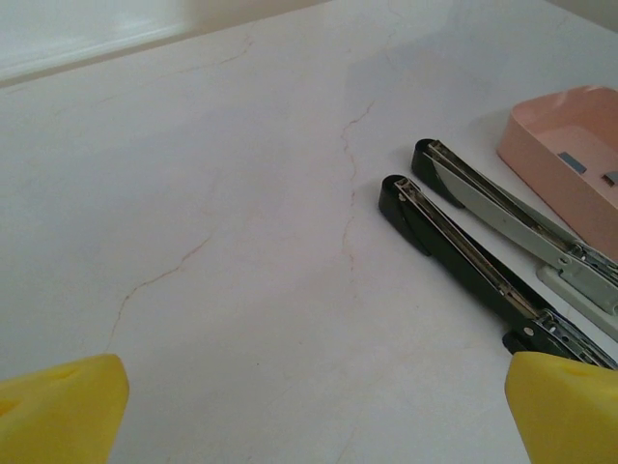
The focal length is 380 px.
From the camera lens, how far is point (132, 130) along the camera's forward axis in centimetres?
35.0

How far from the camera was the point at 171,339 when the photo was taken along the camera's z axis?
0.24 meters

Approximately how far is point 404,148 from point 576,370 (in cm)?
30.1

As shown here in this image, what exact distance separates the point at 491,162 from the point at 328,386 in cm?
25.6

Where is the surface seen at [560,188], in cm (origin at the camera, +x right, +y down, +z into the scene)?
(20.8, -3.6, 31.2)

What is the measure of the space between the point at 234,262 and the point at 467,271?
0.16m

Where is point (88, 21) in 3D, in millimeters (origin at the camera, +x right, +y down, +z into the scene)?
(-232, -220, 394)

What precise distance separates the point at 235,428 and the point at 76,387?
0.15 meters

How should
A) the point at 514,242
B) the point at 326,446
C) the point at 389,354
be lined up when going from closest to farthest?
the point at 326,446 → the point at 389,354 → the point at 514,242

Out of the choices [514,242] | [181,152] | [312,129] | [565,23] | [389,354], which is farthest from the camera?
[565,23]

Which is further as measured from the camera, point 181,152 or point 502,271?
point 181,152

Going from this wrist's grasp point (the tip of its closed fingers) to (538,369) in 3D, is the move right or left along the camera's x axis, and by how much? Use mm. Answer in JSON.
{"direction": "right", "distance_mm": 48}

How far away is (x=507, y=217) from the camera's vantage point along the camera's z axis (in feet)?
0.92

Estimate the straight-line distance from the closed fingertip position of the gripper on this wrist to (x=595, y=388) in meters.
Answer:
0.06

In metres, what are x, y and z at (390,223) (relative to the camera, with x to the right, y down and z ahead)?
(0.064, -0.006, 0.302)

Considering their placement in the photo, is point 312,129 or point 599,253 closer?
point 599,253

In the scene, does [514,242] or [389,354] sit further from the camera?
[514,242]

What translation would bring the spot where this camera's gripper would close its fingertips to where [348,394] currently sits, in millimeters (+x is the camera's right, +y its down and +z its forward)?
(21, 62, 131)

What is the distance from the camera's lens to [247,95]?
392 mm

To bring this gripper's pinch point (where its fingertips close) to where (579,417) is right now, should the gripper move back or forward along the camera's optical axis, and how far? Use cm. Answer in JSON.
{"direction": "back", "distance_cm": 2.4}

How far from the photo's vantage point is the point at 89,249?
10.73 inches

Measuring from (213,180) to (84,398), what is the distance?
25.5cm

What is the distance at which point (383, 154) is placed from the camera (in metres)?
0.35

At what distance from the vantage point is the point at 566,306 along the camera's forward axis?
266mm

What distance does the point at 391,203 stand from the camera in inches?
11.43

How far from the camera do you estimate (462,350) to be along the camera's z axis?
0.800ft

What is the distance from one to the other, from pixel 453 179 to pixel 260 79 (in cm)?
23.4
